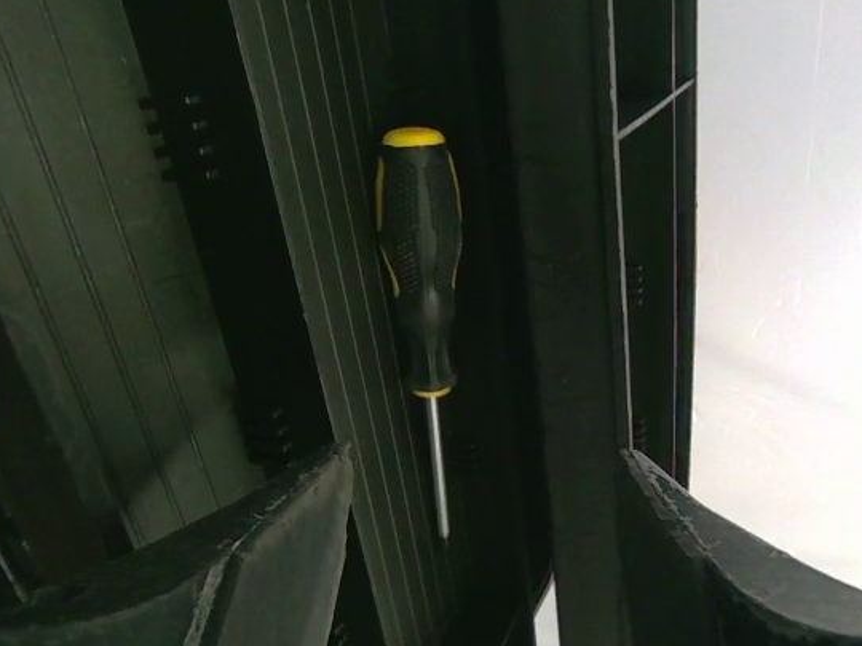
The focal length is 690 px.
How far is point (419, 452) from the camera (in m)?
0.234
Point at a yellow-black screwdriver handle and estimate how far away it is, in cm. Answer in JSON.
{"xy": [417, 174], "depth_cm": 19.2}
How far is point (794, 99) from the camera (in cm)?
40.1
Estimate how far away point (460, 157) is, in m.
0.208
